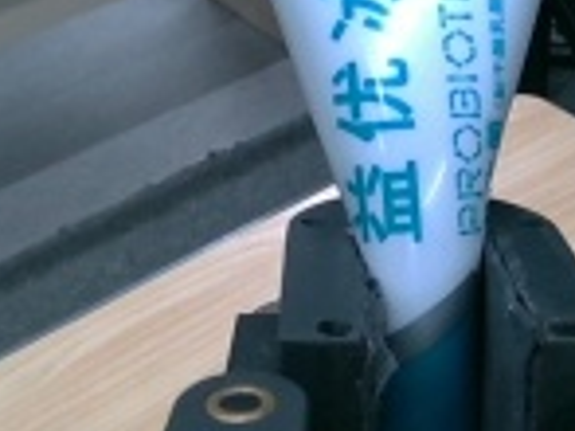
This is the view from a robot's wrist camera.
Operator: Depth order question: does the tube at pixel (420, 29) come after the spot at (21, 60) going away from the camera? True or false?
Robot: False
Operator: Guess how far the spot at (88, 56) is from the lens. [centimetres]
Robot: The spot at (88, 56) sits about 200.7 centimetres away.
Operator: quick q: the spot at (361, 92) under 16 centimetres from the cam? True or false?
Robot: True
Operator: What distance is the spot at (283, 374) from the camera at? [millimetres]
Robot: 77 millimetres, roughly.
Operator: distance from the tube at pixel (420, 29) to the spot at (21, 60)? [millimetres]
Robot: Around 2080 millimetres.
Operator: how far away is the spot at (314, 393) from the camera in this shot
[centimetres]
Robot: About 7.7 centimetres from the camera.
